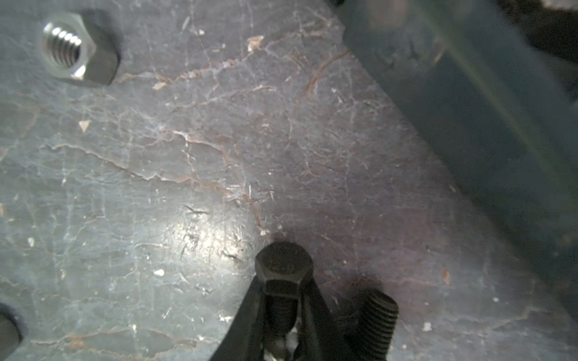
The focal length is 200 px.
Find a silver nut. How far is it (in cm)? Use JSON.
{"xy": [79, 57], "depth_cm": 8.6}
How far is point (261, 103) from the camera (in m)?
0.089
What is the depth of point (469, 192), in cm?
8.6
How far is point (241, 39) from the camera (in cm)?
8.6
